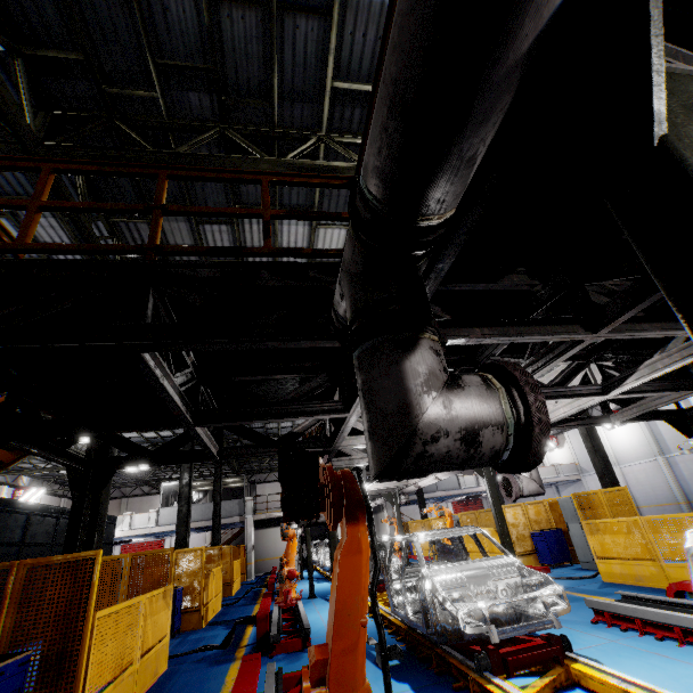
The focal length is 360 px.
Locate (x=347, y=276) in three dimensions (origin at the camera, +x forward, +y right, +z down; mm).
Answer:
(2174, 7, -414)

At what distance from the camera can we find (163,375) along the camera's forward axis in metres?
3.40

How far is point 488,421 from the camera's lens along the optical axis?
1690 millimetres

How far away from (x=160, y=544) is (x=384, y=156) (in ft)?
142

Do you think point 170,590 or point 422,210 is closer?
point 422,210

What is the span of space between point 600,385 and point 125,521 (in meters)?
30.4

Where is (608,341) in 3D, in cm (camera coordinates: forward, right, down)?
(556, 402, -7)

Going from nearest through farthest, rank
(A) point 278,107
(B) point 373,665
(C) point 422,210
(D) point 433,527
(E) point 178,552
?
1. (C) point 422,210
2. (B) point 373,665
3. (A) point 278,107
4. (E) point 178,552
5. (D) point 433,527

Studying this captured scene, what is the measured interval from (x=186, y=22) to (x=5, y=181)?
5.09m

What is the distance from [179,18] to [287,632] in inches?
477

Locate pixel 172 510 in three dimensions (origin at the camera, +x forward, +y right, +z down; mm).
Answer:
(26550, -12640, 11958)

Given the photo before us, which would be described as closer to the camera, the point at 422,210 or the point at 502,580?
the point at 422,210

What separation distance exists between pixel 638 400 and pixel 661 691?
202 inches

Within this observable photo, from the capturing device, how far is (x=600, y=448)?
1328cm

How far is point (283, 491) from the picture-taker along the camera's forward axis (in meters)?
2.48

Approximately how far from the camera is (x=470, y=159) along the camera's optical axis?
142 cm

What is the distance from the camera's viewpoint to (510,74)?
1165mm

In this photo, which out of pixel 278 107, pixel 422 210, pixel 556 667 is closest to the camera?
pixel 422 210

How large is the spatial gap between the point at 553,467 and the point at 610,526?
26.9 meters

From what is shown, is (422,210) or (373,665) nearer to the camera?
(422,210)

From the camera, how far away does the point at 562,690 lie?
4.36m

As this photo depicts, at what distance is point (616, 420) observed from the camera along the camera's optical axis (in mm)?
7689

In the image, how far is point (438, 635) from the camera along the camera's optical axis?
17.3 ft
